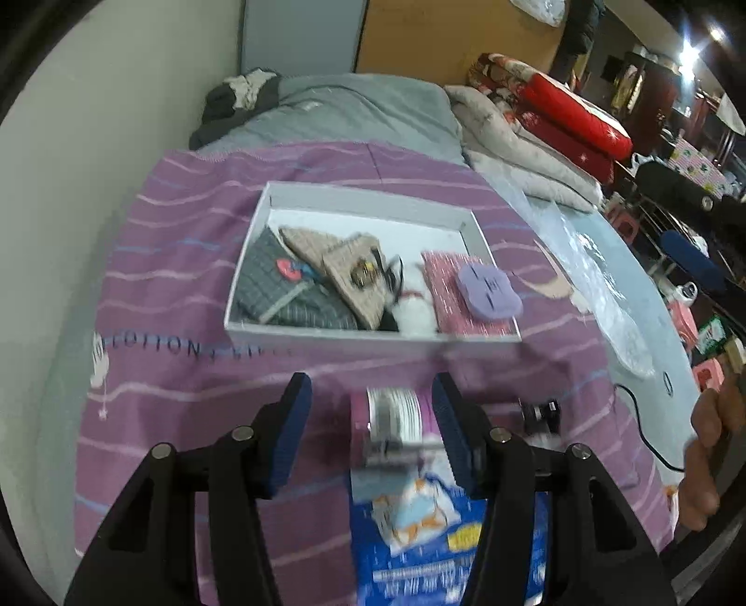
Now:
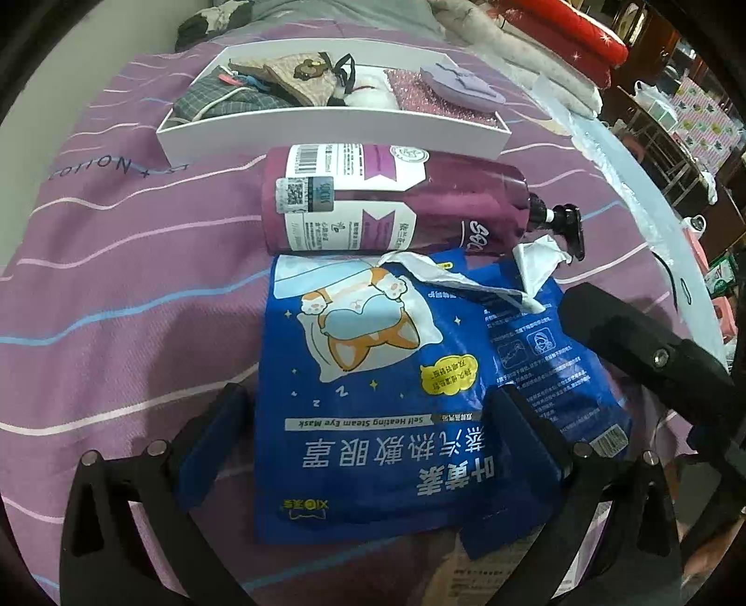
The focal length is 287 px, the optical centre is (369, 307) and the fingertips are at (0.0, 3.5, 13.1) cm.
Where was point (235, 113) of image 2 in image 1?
[305, 328]
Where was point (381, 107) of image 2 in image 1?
[426, 333]
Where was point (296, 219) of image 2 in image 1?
[374, 459]
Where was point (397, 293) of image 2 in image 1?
[432, 496]
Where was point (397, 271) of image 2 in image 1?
[431, 482]
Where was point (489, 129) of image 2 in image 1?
[506, 340]
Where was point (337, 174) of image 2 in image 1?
[404, 436]
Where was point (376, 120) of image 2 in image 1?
[422, 347]
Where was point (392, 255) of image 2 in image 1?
[429, 468]
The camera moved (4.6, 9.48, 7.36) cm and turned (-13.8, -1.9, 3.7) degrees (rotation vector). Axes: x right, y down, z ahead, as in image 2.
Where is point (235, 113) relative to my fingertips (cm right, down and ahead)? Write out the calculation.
Same point in image 1: (305, 328)
Lens distortion: too large to triangulate
Estimated depth ≈ 14.1 cm
Right of the camera ≈ -8.8 cm
Down from the camera ≈ -12.7 cm
From the fingertips = (right, down, depth) - fingertips = (-8.8, -12.7, 14.1) - (0.0, 3.5, 13.1) = (-8.8, -16.2, 1.0) cm
Would closing now pinch that exact spot? no
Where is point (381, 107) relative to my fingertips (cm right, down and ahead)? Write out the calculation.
Same point in image 1: (426, 333)
Lens distortion: too large to triangulate
Estimated depth ≈ 16.7 cm
Right of the camera ≈ 0.8 cm
Down from the camera ≈ -14.1 cm
From the fingertips = (right, down, depth) - fingertips = (0.8, -14.1, 16.7) - (0.0, 3.5, 13.1) = (0.8, -17.6, 3.6) cm
Would closing now pinch that exact spot? no
